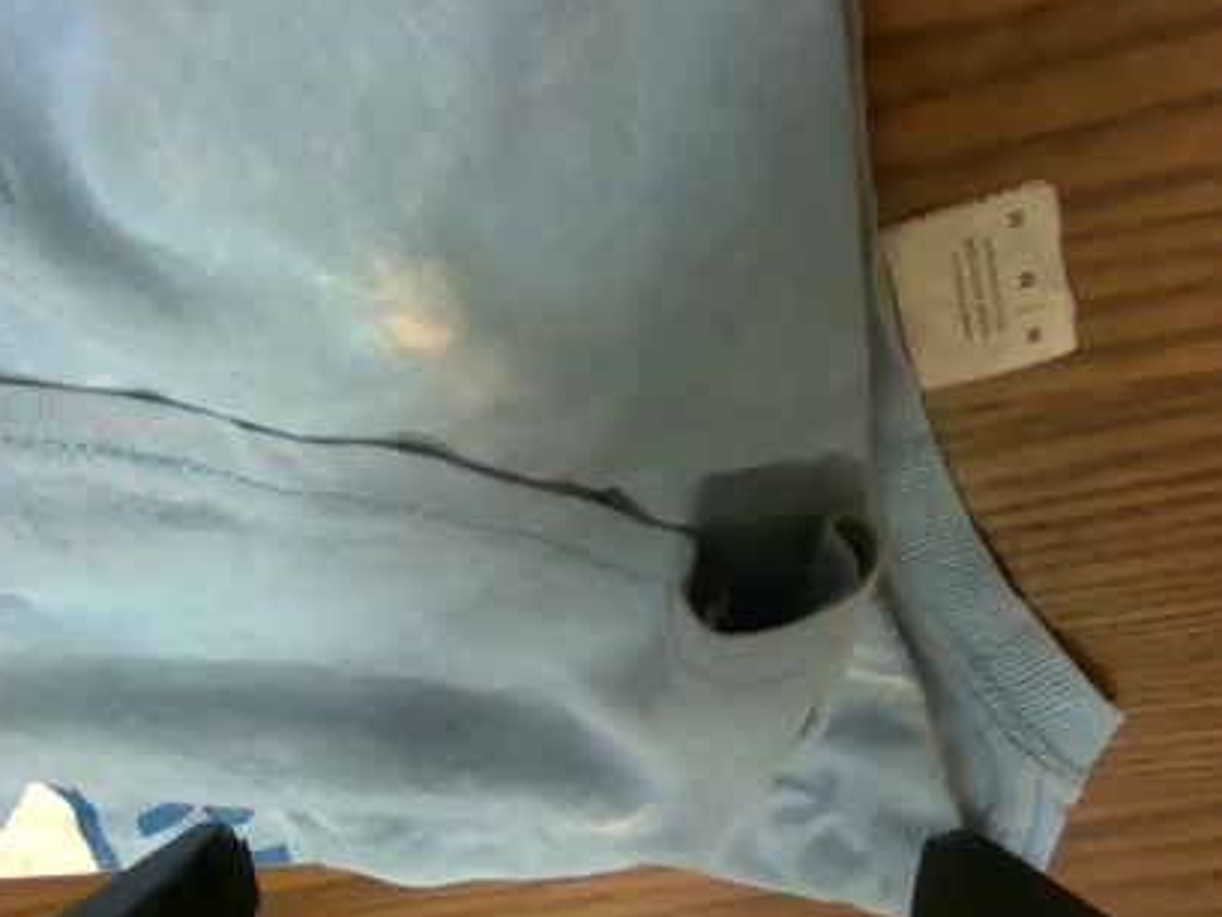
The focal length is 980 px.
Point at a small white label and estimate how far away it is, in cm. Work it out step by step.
Position in the image: (980, 283)
Opposite edges: (964, 206), (1005, 369)
Apparent size = √((1005 - 964)² + (369 - 206)²) = 168 px
True size ≈ 2.5 cm
Depth = focal length · true size / apparent size = 980 · 2.5 / 168 = 14.6 cm
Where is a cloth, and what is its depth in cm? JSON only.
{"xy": [339, 498], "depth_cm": 15.6}
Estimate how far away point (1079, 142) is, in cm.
12.6
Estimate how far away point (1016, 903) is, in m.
0.075
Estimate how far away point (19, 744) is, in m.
0.195
